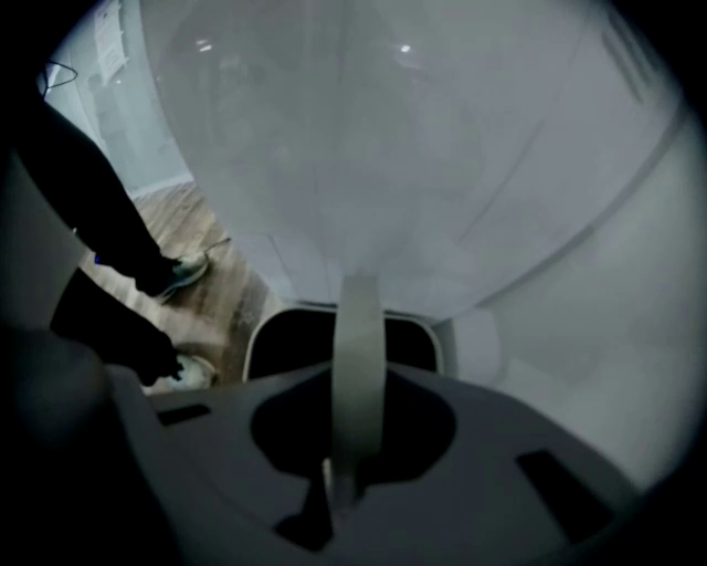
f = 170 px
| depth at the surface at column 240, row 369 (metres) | 0.383 |
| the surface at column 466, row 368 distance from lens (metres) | 0.216 |
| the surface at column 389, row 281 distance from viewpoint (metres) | 0.150 |
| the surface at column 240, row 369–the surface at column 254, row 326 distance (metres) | 0.133 |
